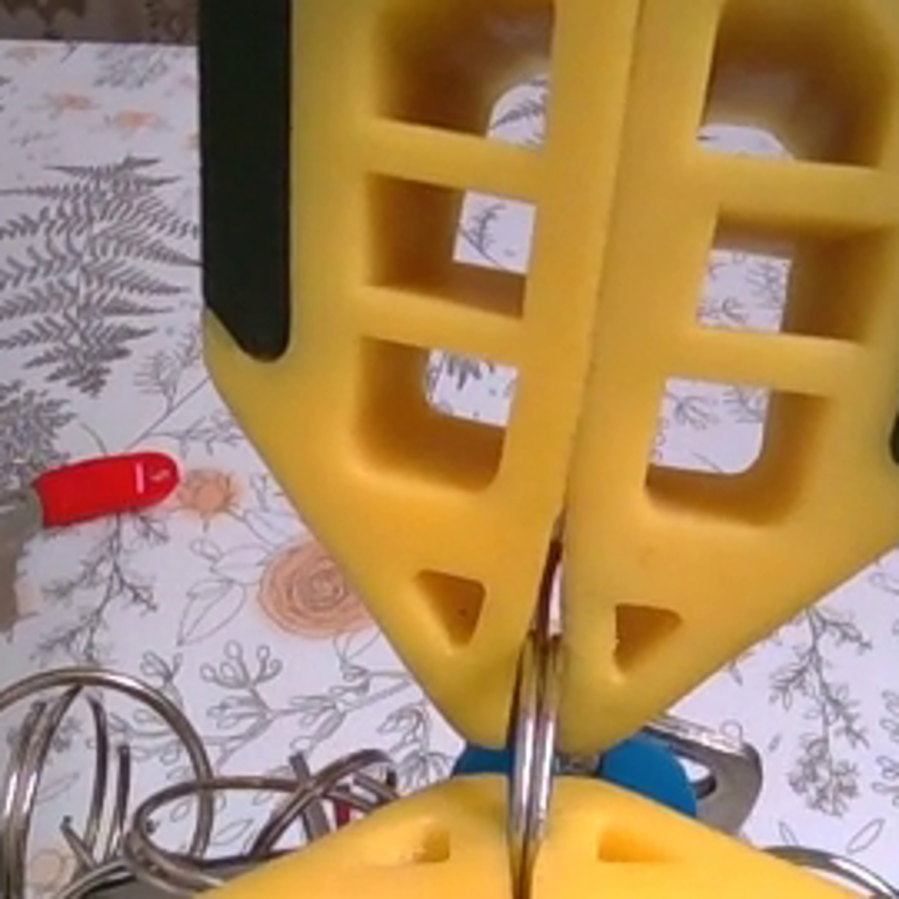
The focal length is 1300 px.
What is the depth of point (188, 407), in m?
0.438
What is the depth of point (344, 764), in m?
0.325
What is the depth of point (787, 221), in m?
0.077
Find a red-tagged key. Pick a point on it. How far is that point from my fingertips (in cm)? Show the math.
Where the fingertips would meet: at (519, 843), depth ≈ 9.4 cm
Red-tagged key: at (108, 484), depth ≈ 39.9 cm
Ahead = object depth - fingertip depth = 39.9 - 9.4 = 30.5 cm
Right of the fingertips ≈ -12.0 cm
Down from the fingertips ≈ 0.1 cm
Total distance = sqrt(ahead^2 + right^2 + down^2) = sqrt(30.5^2 + (-12.0)^2 + 0.1^2) = 32.8 cm
